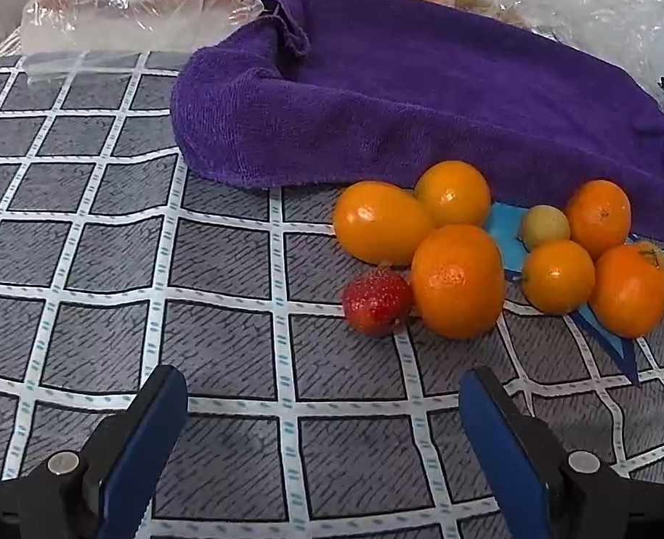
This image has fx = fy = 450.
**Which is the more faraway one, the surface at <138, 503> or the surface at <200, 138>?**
surface at <200, 138>

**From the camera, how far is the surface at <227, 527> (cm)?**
10.3

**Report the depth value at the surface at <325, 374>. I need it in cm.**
14.1

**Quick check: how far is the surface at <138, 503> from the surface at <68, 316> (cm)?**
8.8

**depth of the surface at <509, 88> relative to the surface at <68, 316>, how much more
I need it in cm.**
16.9

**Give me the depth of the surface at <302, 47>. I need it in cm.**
24.8

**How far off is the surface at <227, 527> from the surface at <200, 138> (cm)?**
14.3

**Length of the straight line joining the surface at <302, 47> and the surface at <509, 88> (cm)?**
16.5

